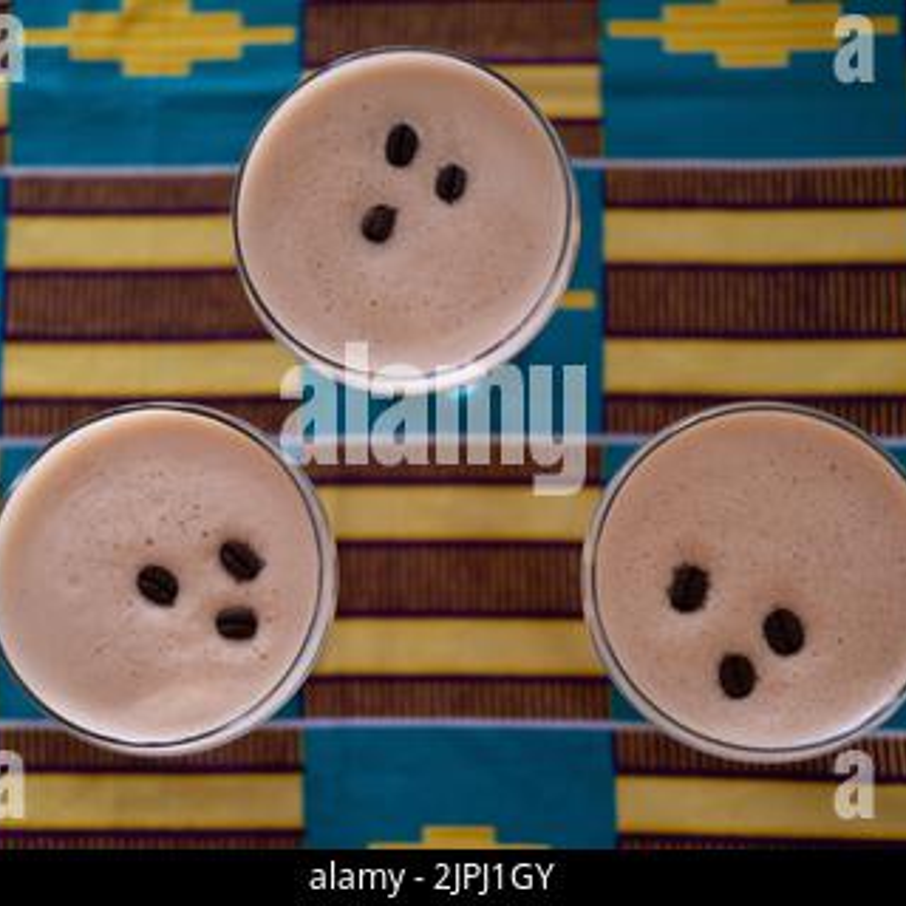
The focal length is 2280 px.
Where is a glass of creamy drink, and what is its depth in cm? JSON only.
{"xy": [765, 581], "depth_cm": 59.6}
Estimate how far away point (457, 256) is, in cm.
61.0
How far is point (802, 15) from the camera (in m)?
0.647
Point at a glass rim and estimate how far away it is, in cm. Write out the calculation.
Pixel: (709, 737)
Opposite edges: (618, 471), (884, 720)
Size in the image = √((884 - 618)² + (720 - 471)²) = 364 px
Actual size ≈ 9.5 cm
Depth = focal length · actual size / size in the image = 2280 · 9.5 / 364 = 59.5 cm
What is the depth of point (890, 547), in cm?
59.8
